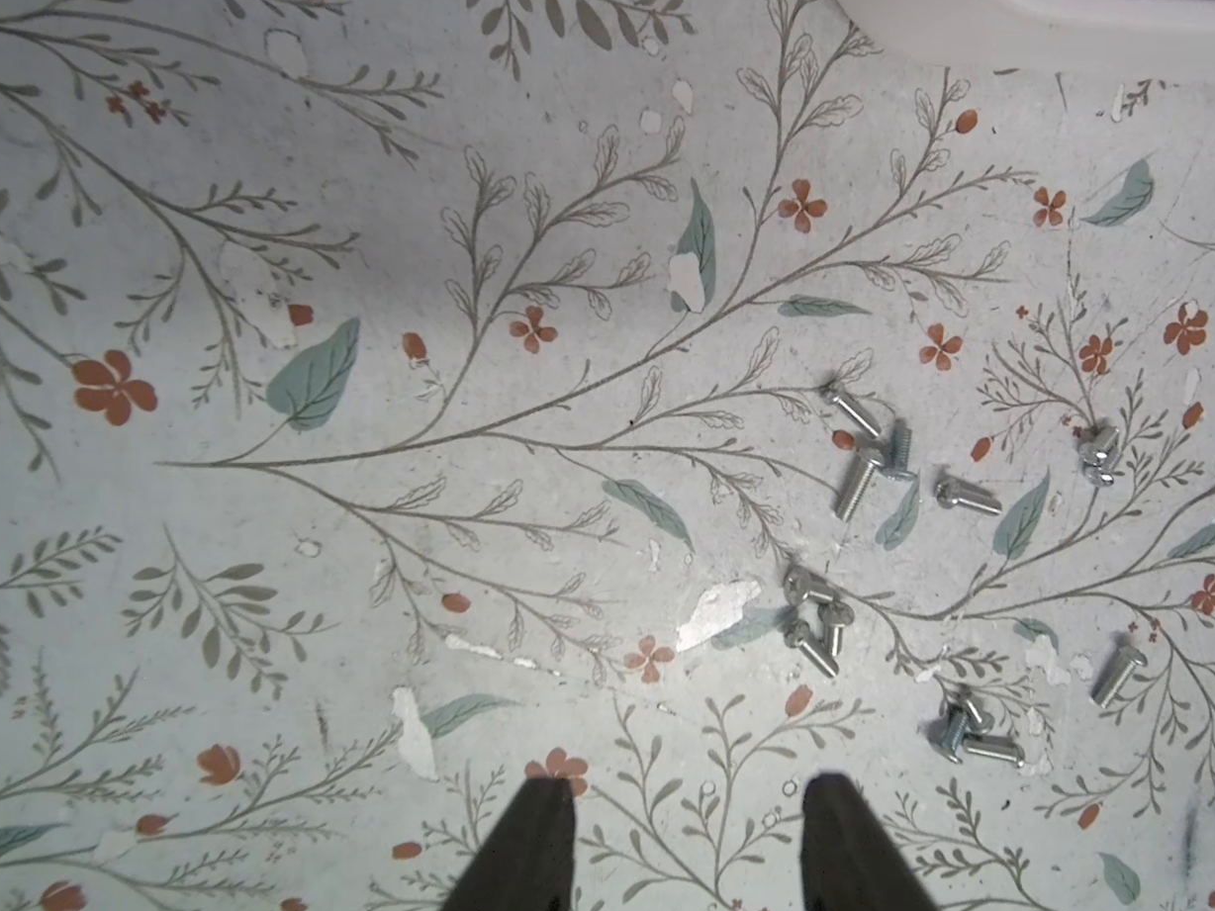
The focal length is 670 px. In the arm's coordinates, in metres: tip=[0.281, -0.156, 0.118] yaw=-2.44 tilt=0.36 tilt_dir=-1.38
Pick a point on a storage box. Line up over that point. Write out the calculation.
Storage box: pixel (1133, 1)
Going straight down, the gripper lands at: (637, 550)
Gap right in the image ~ 0.097 m
Gap up in the image ~ 0.125 m
Image right, in the arm's axes = (cos(yaw), sin(yaw)) = (cos(-2.44), sin(-2.44)) = (-0.764, -0.645)
Image up, in the arm's axes = (-sin(yaw), cos(yaw)) = (0.645, -0.764)
Move = gap right * image right + gap up * image up = 0.097 * (-0.764, -0.645) + 0.125 * (0.645, -0.764) = (0.007, -0.158) m
Target = tip + move = (0.281, -0.156) + (0.007, -0.158) = (0.288, -0.314) m
Distance to move = sqrt(0.007**2 + (-0.158)**2) = 0.158 m
Lined up before the move (within 0.02 m)? 0.158 >= 0.02, so no
